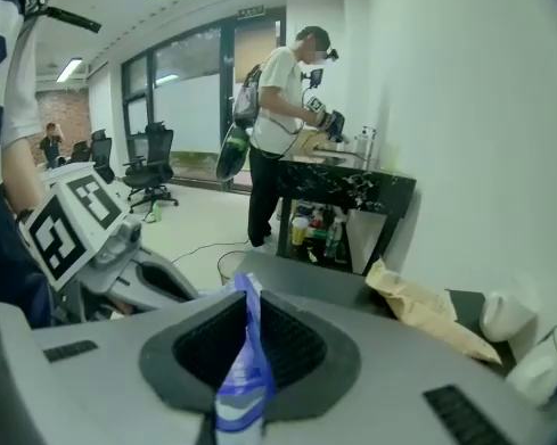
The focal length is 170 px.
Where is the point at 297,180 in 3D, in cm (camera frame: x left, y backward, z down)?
(-7.3, -62.5, -15.5)

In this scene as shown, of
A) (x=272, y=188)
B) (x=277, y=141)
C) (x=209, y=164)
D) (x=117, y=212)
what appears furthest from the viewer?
(x=209, y=164)

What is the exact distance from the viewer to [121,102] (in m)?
2.177

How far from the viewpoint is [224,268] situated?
4.091 feet

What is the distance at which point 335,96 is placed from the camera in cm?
133.3

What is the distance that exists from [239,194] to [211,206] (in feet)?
1.699

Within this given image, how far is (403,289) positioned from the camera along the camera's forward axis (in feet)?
0.699

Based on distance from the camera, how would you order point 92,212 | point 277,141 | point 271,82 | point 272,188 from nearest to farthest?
point 92,212
point 271,82
point 277,141
point 272,188

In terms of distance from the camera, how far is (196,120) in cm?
217.6

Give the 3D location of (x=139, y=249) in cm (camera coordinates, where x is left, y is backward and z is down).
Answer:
(15.7, -15.9, 3.4)

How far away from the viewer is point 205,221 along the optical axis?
1760mm

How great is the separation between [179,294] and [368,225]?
1.068 m

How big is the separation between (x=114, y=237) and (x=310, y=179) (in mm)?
588

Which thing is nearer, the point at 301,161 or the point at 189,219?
the point at 301,161

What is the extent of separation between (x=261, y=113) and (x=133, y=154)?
3.584 meters

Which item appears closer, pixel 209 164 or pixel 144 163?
pixel 144 163

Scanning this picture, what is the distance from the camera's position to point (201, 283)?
1.107 m

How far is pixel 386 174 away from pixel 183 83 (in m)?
3.026

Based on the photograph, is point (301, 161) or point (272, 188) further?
point (272, 188)

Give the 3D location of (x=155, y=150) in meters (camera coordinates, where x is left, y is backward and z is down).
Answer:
(1.577, -1.767, -0.927)

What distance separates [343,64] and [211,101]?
1.816 meters

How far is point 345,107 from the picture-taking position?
4.252 ft

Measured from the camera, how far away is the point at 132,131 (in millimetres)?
2500
